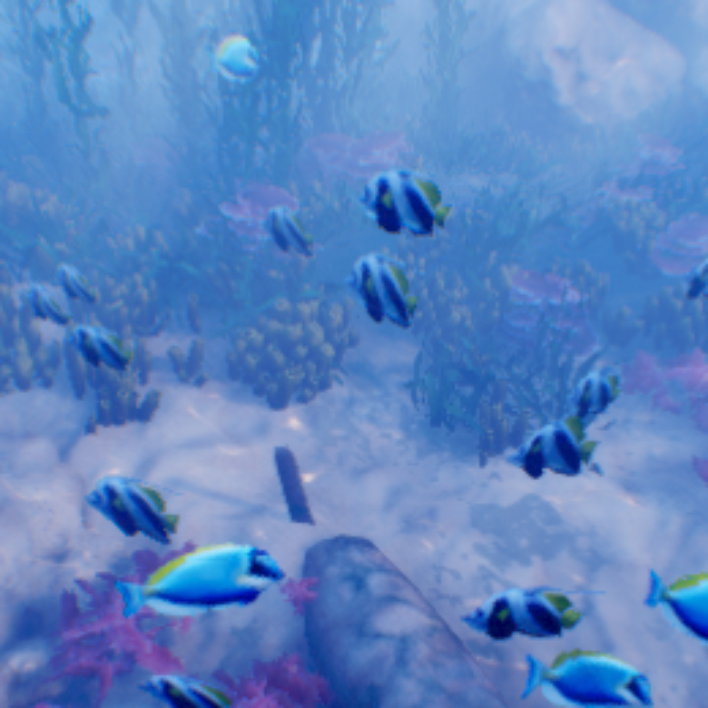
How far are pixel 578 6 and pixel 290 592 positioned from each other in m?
12.6

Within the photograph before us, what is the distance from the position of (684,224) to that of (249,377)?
7078 millimetres

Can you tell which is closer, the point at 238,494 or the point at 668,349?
the point at 238,494

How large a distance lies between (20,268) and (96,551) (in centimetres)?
518

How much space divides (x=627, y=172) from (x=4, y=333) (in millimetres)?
10207

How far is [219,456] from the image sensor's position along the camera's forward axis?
9.92m

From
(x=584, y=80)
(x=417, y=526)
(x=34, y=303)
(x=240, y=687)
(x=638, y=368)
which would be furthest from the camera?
(x=584, y=80)

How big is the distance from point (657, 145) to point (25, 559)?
11642mm

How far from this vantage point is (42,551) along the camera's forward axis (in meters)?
8.48

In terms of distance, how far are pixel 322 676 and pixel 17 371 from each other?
5.06 m

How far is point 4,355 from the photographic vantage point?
407 inches

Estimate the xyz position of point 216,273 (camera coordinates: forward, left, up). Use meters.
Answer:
(12.07, 1.78, 0.96)

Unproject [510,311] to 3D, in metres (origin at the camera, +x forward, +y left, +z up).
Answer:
(12.31, -2.21, 0.51)

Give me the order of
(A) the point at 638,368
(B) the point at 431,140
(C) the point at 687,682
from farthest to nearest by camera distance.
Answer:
(B) the point at 431,140 → (A) the point at 638,368 → (C) the point at 687,682

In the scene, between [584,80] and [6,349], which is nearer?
[6,349]

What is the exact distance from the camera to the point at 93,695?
7.45 m

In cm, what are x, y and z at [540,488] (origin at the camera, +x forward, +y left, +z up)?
(1006, -222, -163)

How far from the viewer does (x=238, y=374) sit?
11072 millimetres

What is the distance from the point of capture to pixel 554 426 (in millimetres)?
5540

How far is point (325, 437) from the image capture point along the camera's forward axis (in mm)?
10642

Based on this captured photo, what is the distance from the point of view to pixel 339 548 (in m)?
8.68

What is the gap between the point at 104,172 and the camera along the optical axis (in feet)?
44.9

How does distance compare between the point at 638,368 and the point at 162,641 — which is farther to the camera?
the point at 638,368
